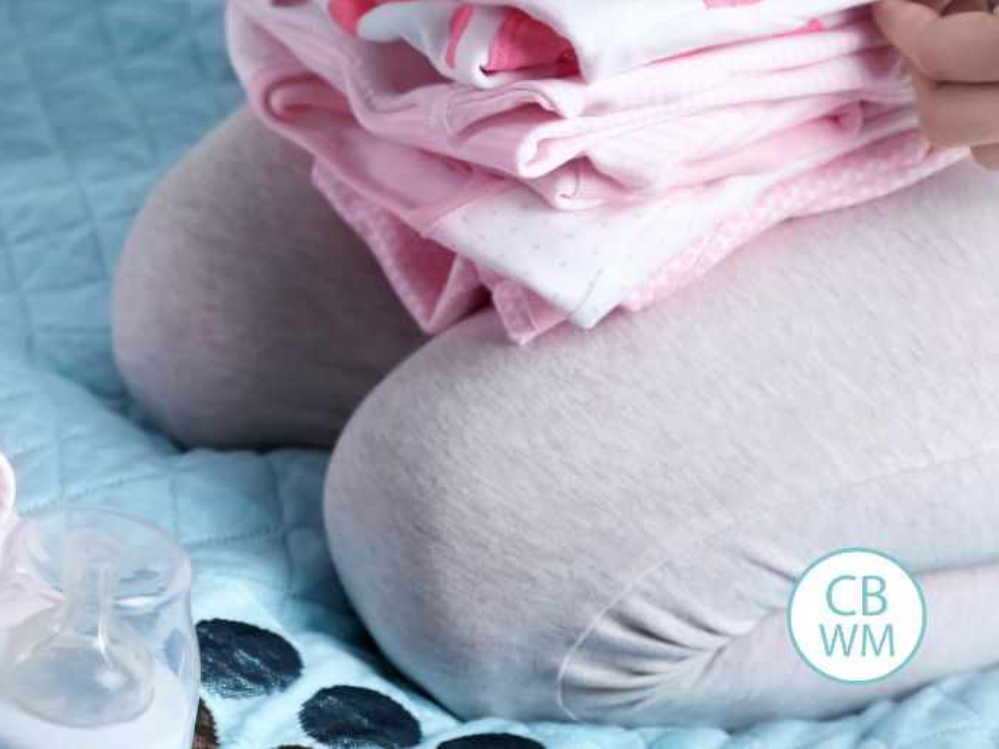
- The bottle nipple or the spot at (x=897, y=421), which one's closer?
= bottle nipple
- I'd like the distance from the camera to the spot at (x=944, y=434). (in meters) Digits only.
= 0.851
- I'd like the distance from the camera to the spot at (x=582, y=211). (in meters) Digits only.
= 0.846
